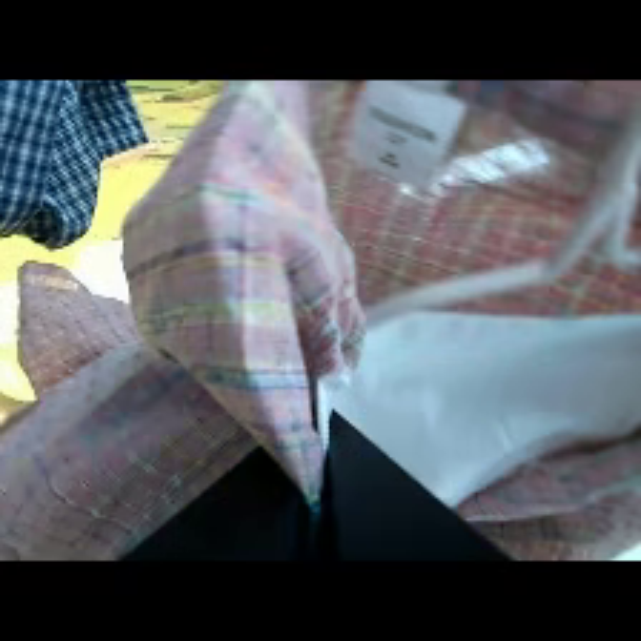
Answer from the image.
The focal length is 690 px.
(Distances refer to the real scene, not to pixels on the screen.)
direct distance the spot at (67, 207)–the spot at (135, 158): 8.6 centimeters
point-to-point distance the spot at (124, 181)–the spot at (70, 173): 5.4 centimeters
sensor-to-spot at (124, 181) distance: 56.6 centimeters
the spot at (78, 158) depth (from camera): 52.7 centimeters
lens-to-spot at (52, 218) distance: 51.5 centimeters
measured distance the spot at (52, 218) to the spot at (27, 244): 2.8 centimeters
the spot at (135, 158) distance from lens: 57.7 centimeters
